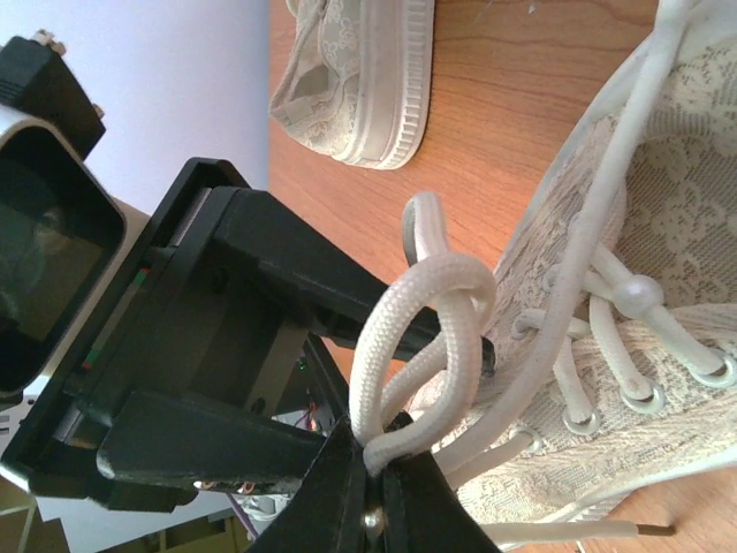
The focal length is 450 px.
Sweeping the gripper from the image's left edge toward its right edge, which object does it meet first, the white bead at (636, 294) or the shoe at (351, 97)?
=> the shoe
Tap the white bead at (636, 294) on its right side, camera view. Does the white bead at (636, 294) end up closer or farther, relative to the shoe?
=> closer
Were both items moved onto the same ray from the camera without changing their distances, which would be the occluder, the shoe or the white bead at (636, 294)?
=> the white bead
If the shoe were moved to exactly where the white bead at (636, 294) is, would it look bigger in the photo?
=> yes
